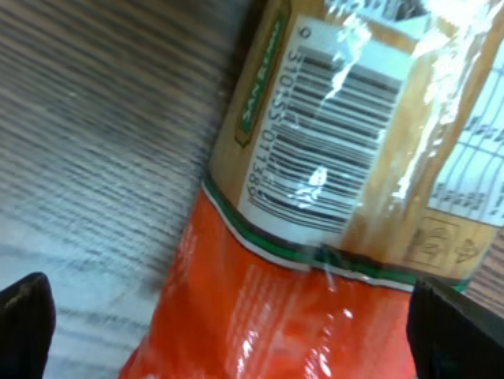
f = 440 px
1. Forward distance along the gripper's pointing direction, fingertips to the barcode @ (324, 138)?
About 17 millimeters
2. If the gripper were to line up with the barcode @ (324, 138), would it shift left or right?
Right
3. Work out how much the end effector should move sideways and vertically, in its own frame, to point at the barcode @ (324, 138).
21 millimeters right / 30 millimeters up
